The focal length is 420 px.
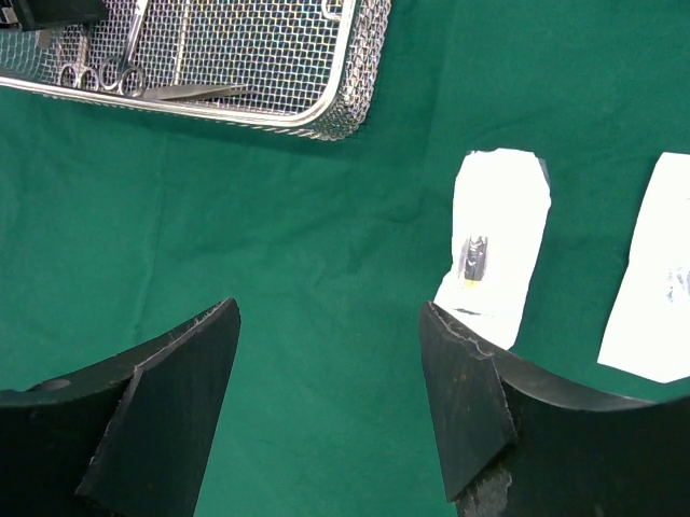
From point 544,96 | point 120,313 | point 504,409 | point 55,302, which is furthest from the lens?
point 55,302

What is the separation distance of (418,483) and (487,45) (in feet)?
0.901

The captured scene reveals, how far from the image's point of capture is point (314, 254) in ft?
0.974

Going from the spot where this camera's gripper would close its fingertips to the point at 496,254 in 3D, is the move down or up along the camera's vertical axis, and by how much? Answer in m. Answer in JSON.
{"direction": "up", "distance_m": 0.022}

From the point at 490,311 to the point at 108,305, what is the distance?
1.091 feet

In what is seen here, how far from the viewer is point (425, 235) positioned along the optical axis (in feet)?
0.869

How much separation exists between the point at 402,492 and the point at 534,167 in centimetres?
22.0

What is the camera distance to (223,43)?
318mm

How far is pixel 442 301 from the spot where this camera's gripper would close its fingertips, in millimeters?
130

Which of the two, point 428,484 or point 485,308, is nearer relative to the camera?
point 485,308

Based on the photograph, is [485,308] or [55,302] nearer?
[485,308]

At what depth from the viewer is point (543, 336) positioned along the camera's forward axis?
24.0cm

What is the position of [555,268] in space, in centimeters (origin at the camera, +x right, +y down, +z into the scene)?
(11.8, 0.2, 23.6)

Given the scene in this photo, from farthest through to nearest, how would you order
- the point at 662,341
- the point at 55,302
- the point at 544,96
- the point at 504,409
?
the point at 55,302, the point at 544,96, the point at 662,341, the point at 504,409

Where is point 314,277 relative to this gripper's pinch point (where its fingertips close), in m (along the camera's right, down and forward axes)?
(-0.016, -0.008, 0.148)

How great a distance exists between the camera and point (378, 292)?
11.00 inches

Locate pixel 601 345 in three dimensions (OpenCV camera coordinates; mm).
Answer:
(140, 44, 228)

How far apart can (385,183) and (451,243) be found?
5.8cm

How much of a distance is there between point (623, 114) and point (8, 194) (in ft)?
1.792

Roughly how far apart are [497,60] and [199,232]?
244 millimetres

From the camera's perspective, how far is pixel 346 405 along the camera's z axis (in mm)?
293

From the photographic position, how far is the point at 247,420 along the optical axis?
0.327 meters

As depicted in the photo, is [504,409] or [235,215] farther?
[235,215]

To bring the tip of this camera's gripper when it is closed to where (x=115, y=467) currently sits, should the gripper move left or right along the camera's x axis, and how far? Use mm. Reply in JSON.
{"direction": "left", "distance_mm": 33}

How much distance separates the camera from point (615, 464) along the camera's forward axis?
4.8 centimetres

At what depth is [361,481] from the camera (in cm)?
29.0

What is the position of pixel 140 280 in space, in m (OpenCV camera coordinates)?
(-0.179, 0.014, 0.367)
